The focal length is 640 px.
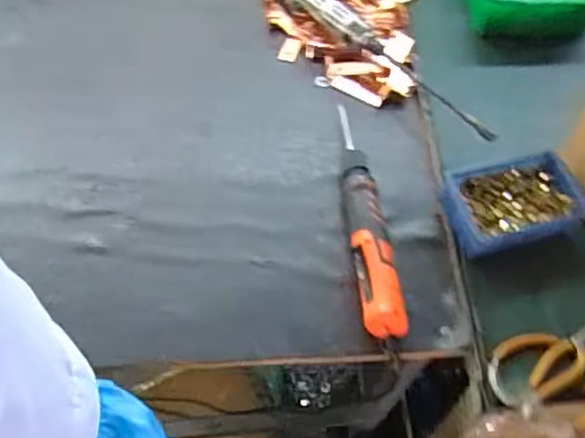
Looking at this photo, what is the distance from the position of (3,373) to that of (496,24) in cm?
82.2

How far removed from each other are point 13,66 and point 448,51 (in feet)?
1.98

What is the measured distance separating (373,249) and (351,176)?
0.336 ft

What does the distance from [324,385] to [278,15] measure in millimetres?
709

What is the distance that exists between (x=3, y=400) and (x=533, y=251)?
682 millimetres

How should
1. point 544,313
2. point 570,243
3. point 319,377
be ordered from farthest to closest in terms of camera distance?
point 319,377, point 570,243, point 544,313

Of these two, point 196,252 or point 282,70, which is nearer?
point 196,252

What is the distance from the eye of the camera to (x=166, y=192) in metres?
0.77

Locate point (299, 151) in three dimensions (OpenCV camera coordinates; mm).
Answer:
(9, -84, 802)

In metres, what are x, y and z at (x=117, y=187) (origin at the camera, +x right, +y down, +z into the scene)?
(-0.211, -0.039, 0.772)

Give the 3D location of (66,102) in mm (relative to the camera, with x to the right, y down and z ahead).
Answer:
(-291, -150, 821)

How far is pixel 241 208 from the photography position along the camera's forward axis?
0.77m

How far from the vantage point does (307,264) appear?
0.72m

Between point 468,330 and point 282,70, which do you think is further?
point 282,70

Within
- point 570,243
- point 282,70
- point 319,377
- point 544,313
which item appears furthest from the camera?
point 319,377

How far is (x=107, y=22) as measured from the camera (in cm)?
90.8

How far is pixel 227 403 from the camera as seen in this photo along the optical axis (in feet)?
3.89

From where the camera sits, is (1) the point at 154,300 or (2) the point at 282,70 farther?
(2) the point at 282,70

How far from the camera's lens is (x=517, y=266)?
0.77 metres

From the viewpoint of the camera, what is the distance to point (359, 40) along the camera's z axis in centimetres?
85.5

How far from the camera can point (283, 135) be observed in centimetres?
81.4

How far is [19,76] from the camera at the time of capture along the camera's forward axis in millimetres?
849

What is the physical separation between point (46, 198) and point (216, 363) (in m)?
0.29
